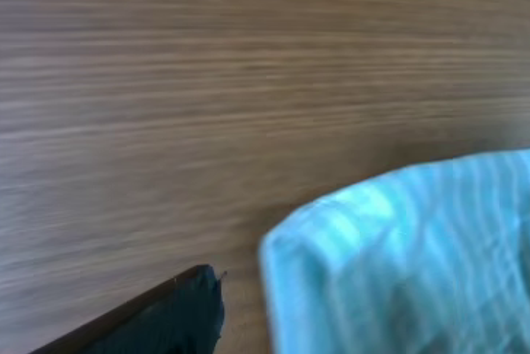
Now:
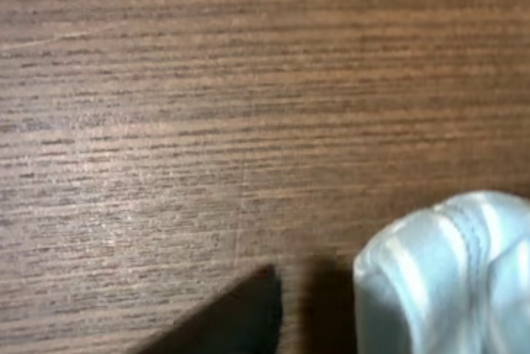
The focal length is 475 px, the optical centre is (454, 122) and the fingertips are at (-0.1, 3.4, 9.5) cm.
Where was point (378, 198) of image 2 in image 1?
[261, 164]
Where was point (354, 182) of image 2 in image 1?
[246, 155]
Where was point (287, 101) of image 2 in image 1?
[198, 107]
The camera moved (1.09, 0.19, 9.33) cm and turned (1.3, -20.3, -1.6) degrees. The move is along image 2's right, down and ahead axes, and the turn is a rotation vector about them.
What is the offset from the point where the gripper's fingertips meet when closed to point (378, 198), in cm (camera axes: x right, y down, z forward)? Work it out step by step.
Same point in image 1: (261, 164)
Lens distortion: small
Without the rotation = (261, 164) rotated by (-1.3, 20.3, 1.6) degrees = (438, 169)
Parallax in x = 438 - 378 = 60 px
Pixels from centre = 438 - 454 = -16 px
Depth = (focal length * move right - pixels from centre * move ahead) / parallax = (475 * 1.09 - (-16) * 9.33) / 60 = (517.75 - (-149.28)) / 60 = 667.03 / 60 = 11.1 cm
Right of the camera = (x - centre x) * depth / focal length = (378 - 454) * 11.1 / 475 = -1.8 cm
Down from the camera = (y - centre y) * depth / focal length = (198 - 122) * 11.1 / 475 = 1.8 cm
From the fingertips = (right, down, depth) - fingertips = (-1.8, 1.8, 11.1) - (-0.1, 3.4, 9.5) = (-1.7, -1.6, 1.6) cm
Between the fingers? no
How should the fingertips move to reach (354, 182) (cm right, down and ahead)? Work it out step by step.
Same point in image 1: (246, 155)
Lens distortion: small
Without the rotation = (246, 155) rotated by (-1.3, 20.3, 1.6) degrees = (425, 160)
Parallax in x = 425 - 354 = 71 px
Pixels from centre = 425 - 454 = -29 px
Depth = (focal length * move right - pixels from centre * move ahead) / parallax = (475 * 1.09 - (-29) * 9.33) / 71 = (517.75 - (-270.57)) / 71 = 788.32 / 71 = 11.1 cm
Right of the camera = (x - centre x) * depth / focal length = (354 - 454) * 11.1 / 475 = -2.3 cm
Down from the camera = (y - centre y) * depth / focal length = (182 - 122) * 11.1 / 475 = 1.4 cm
From the fingertips = (right, down, depth) - fingertips = (-2.3, 1.4, 11.1) - (-0.1, 3.4, 9.5) = (-2.2, -2.0, 1.6) cm
Between the fingers? no
